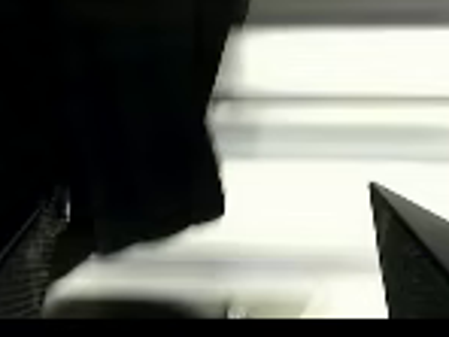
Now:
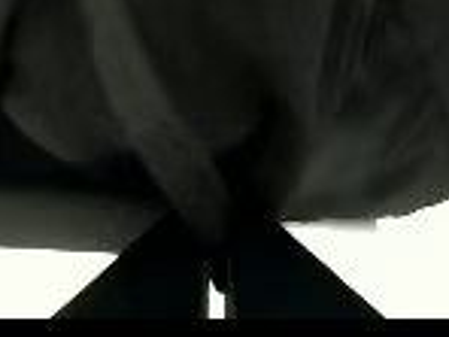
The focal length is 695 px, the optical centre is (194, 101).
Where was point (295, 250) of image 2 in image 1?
on the gripper
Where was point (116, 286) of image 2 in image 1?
on the gripper
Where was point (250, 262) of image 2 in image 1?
on the gripper
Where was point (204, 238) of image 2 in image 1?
on the gripper
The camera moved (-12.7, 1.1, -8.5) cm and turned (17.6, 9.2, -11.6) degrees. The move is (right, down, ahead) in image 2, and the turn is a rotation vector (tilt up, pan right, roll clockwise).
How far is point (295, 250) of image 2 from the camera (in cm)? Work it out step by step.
In image 1: it moves with the camera, so can't triangulate
Estimated depth ≈ 12.6 cm
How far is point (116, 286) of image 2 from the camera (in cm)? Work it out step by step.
In image 1: it moves with the camera, so can't triangulate
Estimated depth ≈ 11.2 cm
